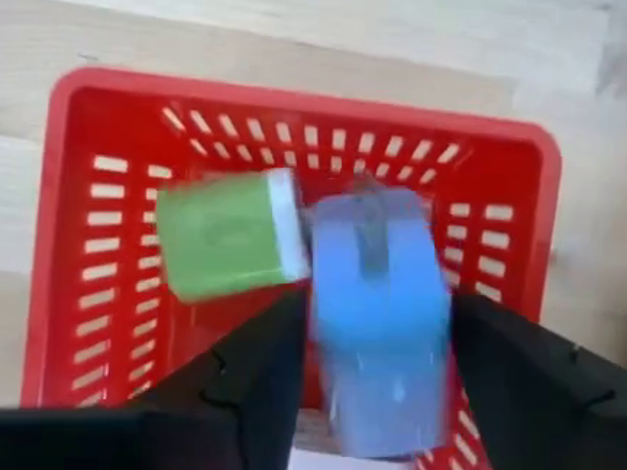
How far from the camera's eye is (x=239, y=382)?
0.211ft

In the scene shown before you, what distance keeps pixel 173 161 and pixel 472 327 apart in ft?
0.33

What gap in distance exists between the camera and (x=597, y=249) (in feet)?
0.51

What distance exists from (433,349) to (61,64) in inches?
5.91

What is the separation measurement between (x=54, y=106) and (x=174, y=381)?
0.07m

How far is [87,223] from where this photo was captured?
0.12 metres

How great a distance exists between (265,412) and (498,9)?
14.7cm

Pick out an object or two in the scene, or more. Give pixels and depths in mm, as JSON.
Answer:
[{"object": "green block", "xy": [226, 235], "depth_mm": 124}, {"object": "red bin", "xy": [96, 188], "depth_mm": 119}, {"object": "blue block", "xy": [377, 289], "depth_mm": 102}]

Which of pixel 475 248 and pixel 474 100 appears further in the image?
pixel 474 100

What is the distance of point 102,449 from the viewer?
0.118 ft

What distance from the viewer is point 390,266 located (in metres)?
0.10

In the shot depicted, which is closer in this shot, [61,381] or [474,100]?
[61,381]

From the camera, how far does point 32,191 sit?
165mm

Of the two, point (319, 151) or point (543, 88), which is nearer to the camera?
point (319, 151)

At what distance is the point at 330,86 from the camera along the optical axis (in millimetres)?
157

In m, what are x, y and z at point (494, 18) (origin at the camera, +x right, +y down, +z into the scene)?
(0.060, -0.072, 0.152)

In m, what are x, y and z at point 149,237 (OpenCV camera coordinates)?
(-0.048, 0.001, 0.141)

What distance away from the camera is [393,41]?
0.15 meters
